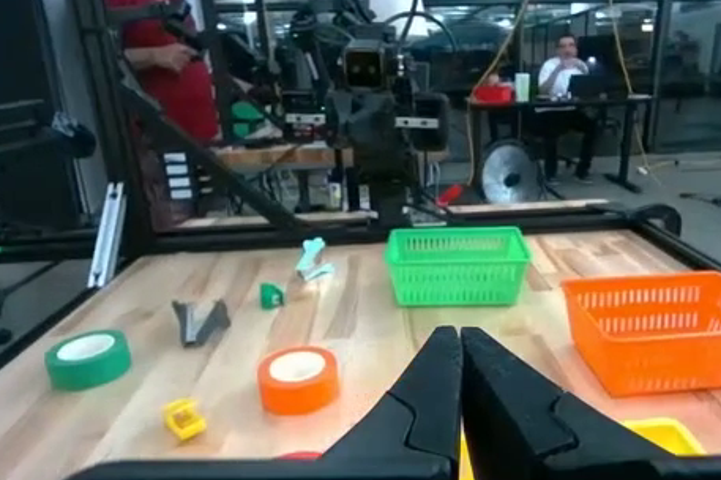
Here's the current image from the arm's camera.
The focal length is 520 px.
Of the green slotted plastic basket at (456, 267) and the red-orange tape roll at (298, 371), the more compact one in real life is the red-orange tape roll.
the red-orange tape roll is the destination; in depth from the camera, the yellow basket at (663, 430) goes farther
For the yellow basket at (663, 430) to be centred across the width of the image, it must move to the left.
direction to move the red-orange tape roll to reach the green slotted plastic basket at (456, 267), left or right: right
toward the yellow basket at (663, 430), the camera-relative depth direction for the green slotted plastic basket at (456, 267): closer
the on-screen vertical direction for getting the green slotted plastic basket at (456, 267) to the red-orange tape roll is down
